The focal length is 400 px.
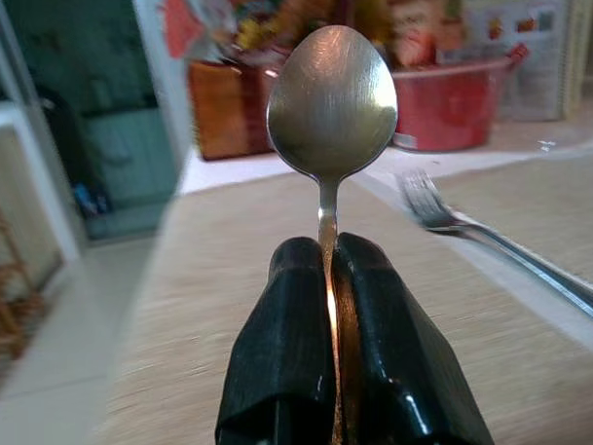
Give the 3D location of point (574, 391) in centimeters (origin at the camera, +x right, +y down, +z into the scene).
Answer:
(9.1, 5.5, 12.9)

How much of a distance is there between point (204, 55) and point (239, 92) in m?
0.085

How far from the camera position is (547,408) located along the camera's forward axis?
0.125 meters

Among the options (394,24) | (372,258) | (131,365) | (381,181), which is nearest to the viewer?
(372,258)

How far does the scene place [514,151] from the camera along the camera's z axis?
375mm

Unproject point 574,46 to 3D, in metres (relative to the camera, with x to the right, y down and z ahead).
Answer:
(0.300, -0.190, 0.423)

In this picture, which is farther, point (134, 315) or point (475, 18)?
point (475, 18)

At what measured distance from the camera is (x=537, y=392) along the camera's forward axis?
0.424ft

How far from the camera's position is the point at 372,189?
0.320m

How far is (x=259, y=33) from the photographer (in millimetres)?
446

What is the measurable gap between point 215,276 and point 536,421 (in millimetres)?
160

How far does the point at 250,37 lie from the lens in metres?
0.446

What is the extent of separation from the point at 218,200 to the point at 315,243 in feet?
0.833

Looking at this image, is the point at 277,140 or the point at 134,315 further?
the point at 134,315

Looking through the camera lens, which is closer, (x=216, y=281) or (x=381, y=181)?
(x=216, y=281)

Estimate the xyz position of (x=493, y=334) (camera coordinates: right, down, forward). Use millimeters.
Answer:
(78, 44, 156)

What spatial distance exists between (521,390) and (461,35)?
37.1cm

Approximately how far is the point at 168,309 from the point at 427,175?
24.2 cm

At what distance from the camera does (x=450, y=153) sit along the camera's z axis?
1.302 ft

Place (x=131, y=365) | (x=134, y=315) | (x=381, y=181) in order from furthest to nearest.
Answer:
(x=381, y=181)
(x=134, y=315)
(x=131, y=365)

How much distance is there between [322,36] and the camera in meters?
0.129

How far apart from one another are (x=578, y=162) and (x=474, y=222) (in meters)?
0.151

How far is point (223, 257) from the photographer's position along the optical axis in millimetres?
243
